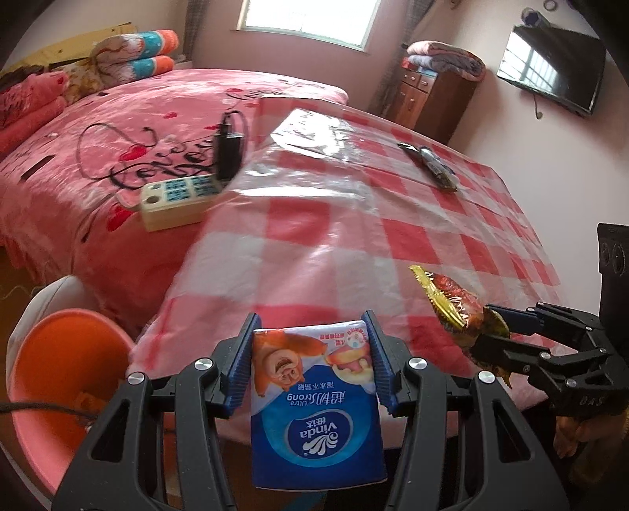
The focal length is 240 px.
the blue tissue pack camera range: 8 centimeters
the spot at pixel (368,90) observed depth: 210 centimeters
